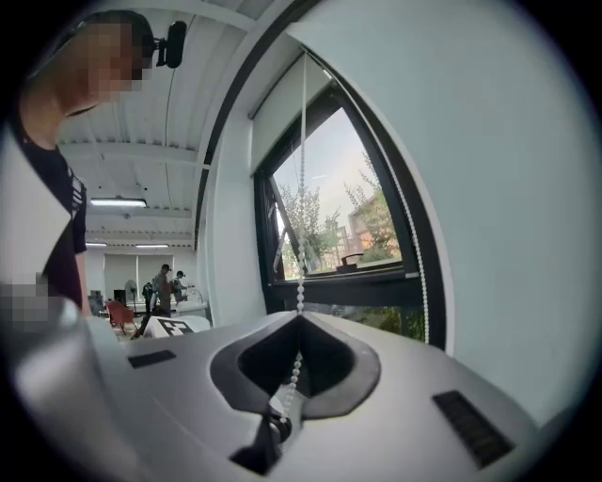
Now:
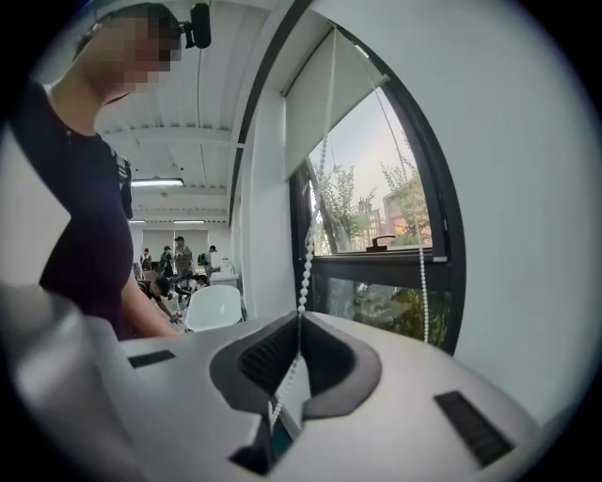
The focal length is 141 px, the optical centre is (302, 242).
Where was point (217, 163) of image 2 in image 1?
[182, 184]
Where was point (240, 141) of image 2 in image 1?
[206, 162]
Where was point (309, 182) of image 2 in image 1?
[275, 204]
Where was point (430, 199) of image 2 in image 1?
[395, 213]
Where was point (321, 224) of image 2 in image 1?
[289, 244]
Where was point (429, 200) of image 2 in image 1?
[394, 214]
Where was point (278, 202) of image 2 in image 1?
[244, 226]
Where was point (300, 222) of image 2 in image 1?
[267, 246]
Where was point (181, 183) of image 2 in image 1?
[144, 204]
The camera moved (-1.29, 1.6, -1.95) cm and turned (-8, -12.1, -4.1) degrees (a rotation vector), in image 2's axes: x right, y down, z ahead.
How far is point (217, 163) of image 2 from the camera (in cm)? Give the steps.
Match in image 1: (182, 184)
Lens distortion: too large to triangulate
Estimated depth ≈ 214.1 cm
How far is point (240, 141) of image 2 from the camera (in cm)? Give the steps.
Match in image 1: (206, 162)
Lens distortion: too large to triangulate
Estimated depth ≈ 162.4 cm
